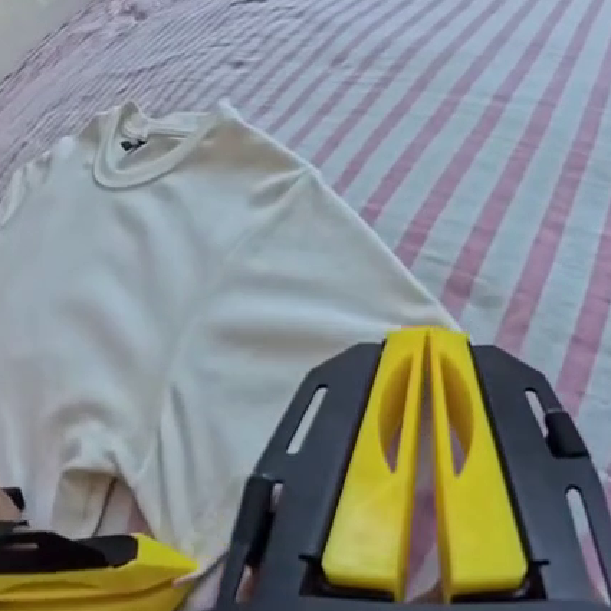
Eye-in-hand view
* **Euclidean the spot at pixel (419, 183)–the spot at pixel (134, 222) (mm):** 286
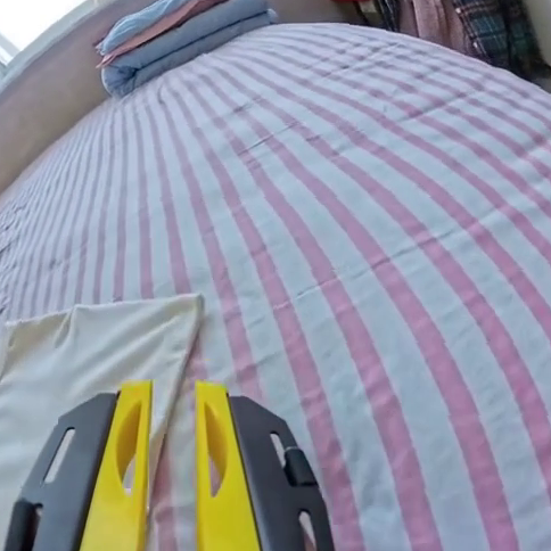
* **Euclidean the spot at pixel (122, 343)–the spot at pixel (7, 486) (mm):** 224
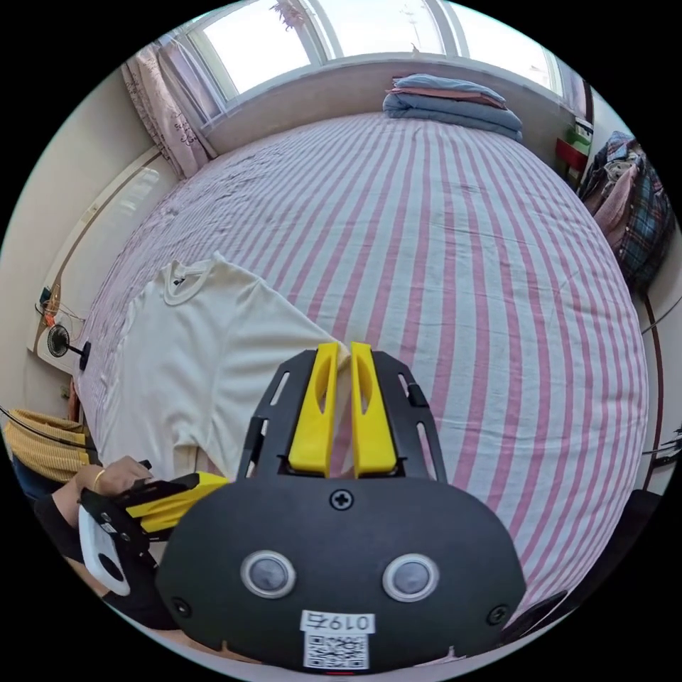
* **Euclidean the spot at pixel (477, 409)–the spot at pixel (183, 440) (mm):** 379
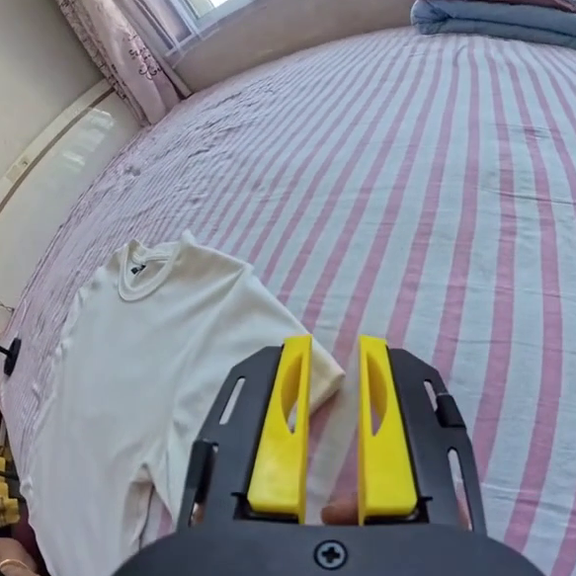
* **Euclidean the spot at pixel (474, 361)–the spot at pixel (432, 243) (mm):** 123
